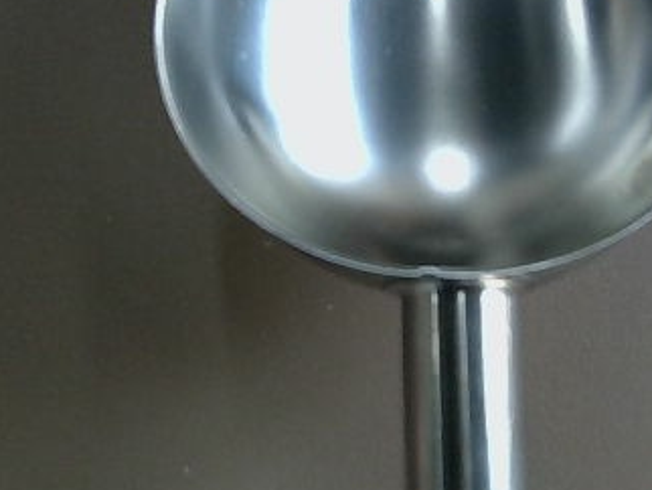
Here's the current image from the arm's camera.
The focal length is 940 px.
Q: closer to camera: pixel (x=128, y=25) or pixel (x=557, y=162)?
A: Pixel (x=557, y=162)
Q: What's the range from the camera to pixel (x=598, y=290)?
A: 20.8 centimeters
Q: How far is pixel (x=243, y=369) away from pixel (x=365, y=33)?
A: 9.4 centimeters
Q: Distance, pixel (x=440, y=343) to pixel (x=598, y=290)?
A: 10.2 centimeters
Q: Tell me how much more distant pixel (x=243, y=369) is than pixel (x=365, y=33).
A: 6.7 centimeters
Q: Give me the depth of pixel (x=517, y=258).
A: 13.2 centimeters
